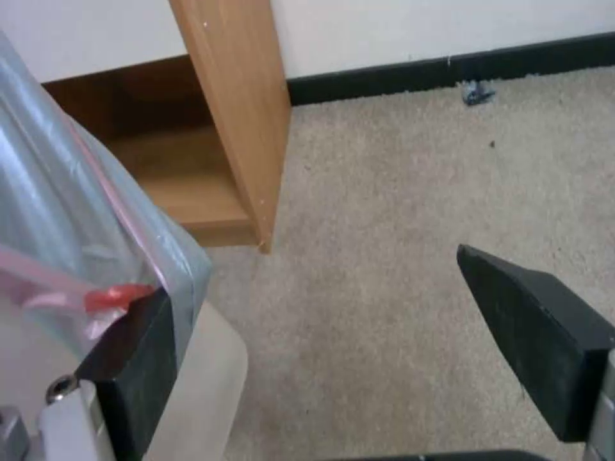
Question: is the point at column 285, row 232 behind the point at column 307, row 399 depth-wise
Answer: Yes

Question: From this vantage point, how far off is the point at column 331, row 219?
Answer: Measured from the camera, the point at column 331, row 219 is 56.9 cm away.

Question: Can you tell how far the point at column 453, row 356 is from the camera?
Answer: The camera sees the point at column 453, row 356 at a depth of 43.0 cm.

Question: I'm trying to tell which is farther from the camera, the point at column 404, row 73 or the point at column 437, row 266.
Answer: Given the point at column 404, row 73 and the point at column 437, row 266, the farther one from the lens is the point at column 404, row 73.

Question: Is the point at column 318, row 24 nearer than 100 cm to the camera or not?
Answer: Yes

